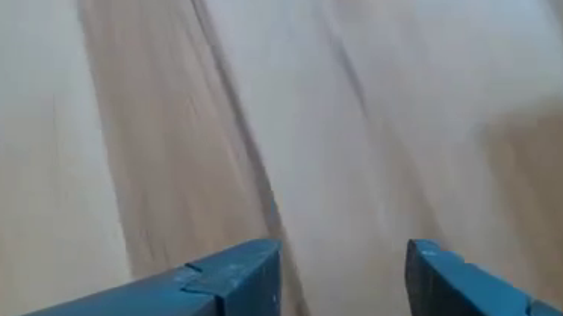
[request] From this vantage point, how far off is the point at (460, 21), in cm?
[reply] 13.9 cm
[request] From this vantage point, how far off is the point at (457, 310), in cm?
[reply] 7.6 cm
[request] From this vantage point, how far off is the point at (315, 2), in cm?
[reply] 15.0 cm
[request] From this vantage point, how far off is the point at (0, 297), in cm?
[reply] 14.7 cm
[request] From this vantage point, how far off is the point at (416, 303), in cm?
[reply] 9.5 cm
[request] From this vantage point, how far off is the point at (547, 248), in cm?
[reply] 12.0 cm
